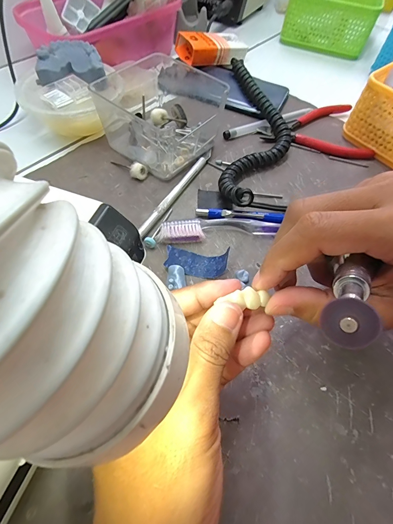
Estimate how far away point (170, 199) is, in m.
0.28
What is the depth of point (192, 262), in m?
0.24
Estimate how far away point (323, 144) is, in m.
0.33
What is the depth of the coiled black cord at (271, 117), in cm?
32.1
